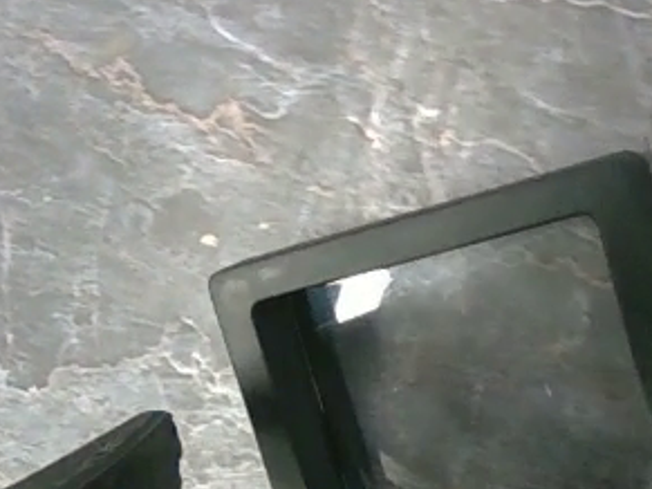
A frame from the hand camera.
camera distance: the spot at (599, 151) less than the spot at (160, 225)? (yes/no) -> yes
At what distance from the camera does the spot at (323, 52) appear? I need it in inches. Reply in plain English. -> Around 6.6 inches.
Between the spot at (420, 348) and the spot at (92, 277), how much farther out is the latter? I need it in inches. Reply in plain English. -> Just about 1.2 inches.
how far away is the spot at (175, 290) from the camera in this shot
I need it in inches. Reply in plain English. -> The camera is 7.4 inches from the spot at (175, 290).
